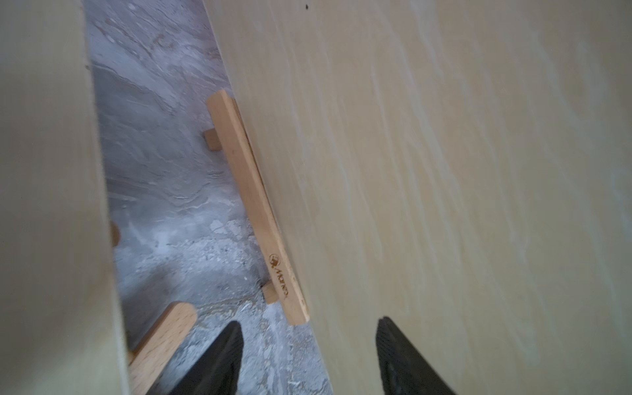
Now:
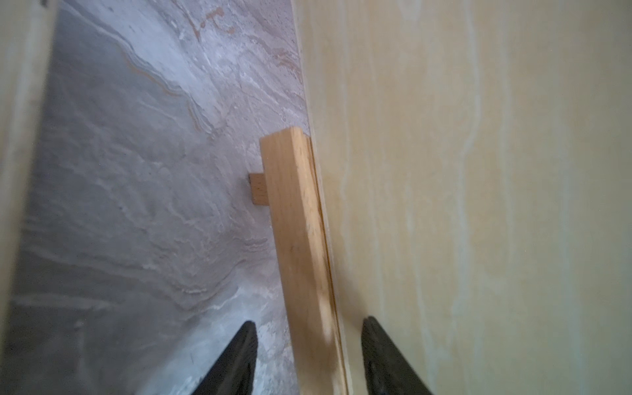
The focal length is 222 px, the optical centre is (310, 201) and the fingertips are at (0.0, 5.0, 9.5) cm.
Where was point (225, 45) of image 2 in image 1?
[169, 56]
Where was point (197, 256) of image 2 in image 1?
[178, 179]
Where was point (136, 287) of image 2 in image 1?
[147, 192]
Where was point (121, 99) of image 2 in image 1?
[117, 100]
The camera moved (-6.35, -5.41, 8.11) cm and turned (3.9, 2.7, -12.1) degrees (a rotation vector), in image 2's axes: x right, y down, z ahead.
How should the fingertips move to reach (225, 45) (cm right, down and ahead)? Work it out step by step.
Match in image 1: (169, 56)
Lens distortion: small, but non-square pixels can throw off triangulation
Depth ≈ 13.1 cm
Right of the camera ≈ -5.0 cm
Down from the camera ≈ -8.7 cm
From the fingertips = (right, down, depth) − fingertips = (-5.0, -8.7, 13.1) − (0.0, 5.0, 9.5) = (-5.0, -13.7, 3.6) cm
If I closed now, would that point be between the fingertips? no
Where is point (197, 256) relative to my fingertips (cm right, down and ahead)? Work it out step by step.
Match in image 1: (178, 179)
Lens distortion: small
With the camera's turn undone = (178, 179) rotated by (-3.9, -2.7, 12.1) degrees = (171, 165)
Parallax in y = 165 − 256 = -91 px
Pixels from centre = 165 − 201 = -36 px
Depth = (focal length × move down − pixels from centre × move ahead) ÷ parallax = (222 × (-5.41) − (-36) × 8.11) ÷ (-91) = (-1201.02 − (-291.96)) ÷ (-91) = -909.06 ÷ (-91) = 10.0 cm
Right of the camera ≈ -5.1 cm
Down from the camera ≈ 2.3 cm
From the fingertips = (right, down, depth) − fingertips = (-5.1, 2.3, 10.0) − (0.0, 5.0, 9.5) = (-5.1, -2.7, 0.5) cm
If I closed now, would that point be between the fingertips? no
